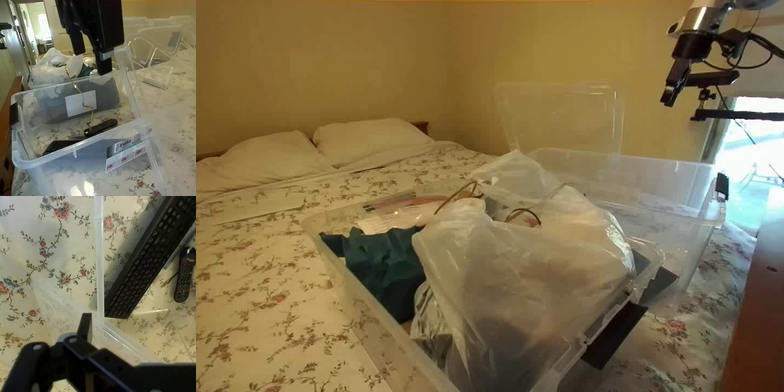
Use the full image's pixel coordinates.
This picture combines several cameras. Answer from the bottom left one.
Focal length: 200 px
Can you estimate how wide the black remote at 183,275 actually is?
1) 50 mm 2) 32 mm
1)
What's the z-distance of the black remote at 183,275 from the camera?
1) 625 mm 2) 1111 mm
1)
